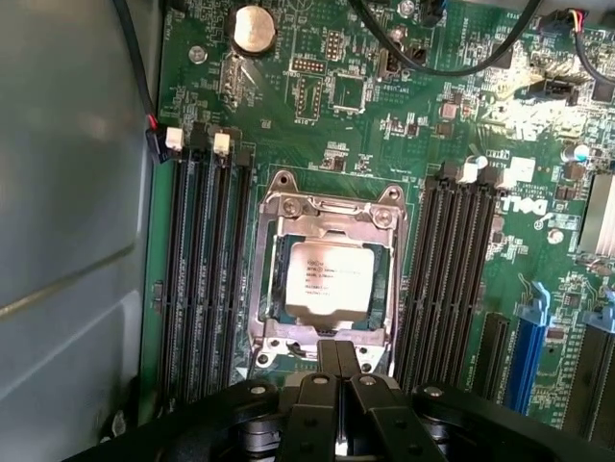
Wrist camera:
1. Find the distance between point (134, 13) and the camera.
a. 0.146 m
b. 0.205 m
a. 0.146 m
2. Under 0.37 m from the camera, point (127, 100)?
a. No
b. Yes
b. Yes
